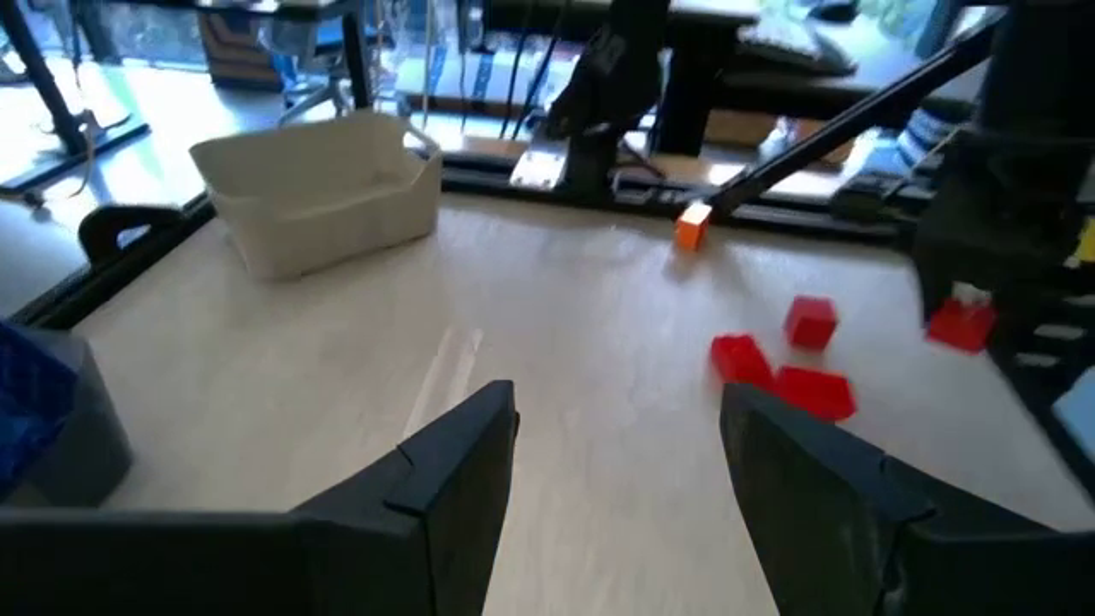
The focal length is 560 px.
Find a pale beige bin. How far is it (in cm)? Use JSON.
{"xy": [298, 195], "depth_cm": 55.2}
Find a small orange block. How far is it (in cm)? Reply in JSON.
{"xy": [693, 219], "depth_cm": 54.2}
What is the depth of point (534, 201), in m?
0.608
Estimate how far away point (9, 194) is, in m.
2.220
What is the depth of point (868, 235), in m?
0.580
